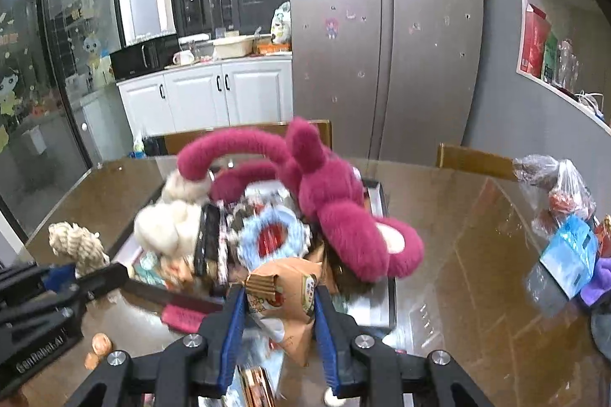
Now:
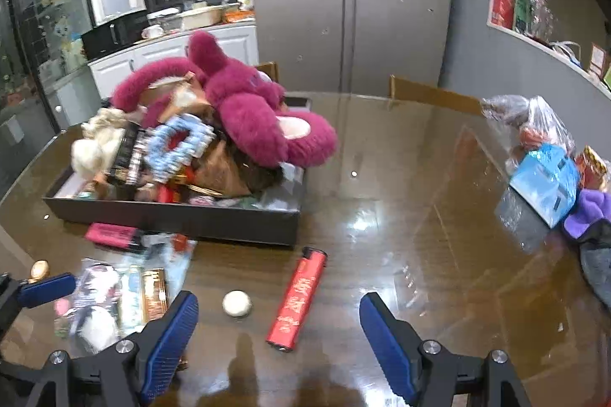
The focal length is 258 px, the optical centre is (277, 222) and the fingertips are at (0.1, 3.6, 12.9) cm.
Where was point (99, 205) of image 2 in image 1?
[185, 298]
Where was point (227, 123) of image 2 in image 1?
[331, 234]
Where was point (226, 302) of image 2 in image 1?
[327, 396]
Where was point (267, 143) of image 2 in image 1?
[375, 267]
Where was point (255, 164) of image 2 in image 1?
[356, 278]
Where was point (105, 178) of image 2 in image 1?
[192, 272]
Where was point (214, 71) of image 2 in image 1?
[312, 166]
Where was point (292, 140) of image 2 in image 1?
[390, 255]
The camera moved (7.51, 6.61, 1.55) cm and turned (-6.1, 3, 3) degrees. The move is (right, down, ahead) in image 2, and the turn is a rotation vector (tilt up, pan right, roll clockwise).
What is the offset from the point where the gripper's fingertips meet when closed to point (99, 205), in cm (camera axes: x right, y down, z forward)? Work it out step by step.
In image 1: (185, 298)
Lens distortion: too large to triangulate
Estimated depth ~ 20.5 cm
Right of the camera ~ -17.1 cm
Down from the camera ~ -1.7 cm
From the fingertips = (right, down, depth) - fingertips = (-17.1, -1.7, 20.5) - (0.1, 3.6, 12.9) = (-17.2, -5.3, 7.6) cm
Is that point where the fingertips would close? no
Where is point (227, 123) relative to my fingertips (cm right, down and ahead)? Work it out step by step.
In image 1: (331, 234)
Lens distortion: small
Without the rotation = (331, 234) rotated by (6.1, -3, -3) degrees = (317, 204)
Disparity in x = 317 - 227 = 90 px
Pixels from centre = 317 - 277 = 40 px
Depth = (focal length * move right - pixels from centre * move ahead) / disparity = (258 * 7.51 - 40 * 1.55) / 90 = (1937.58 - 62) / 90 = 1875.58 / 90 = 20.8 cm
Right of the camera ~ -4.4 cm
Down from the camera ~ -8.6 cm
From the fingertips = (right, down, depth) - fingertips = (-4.4, -8.6, 20.8) - (0.1, 3.6, 12.9) = (-4.5, -12.2, 7.9) cm
Is that point where the fingertips would close? no
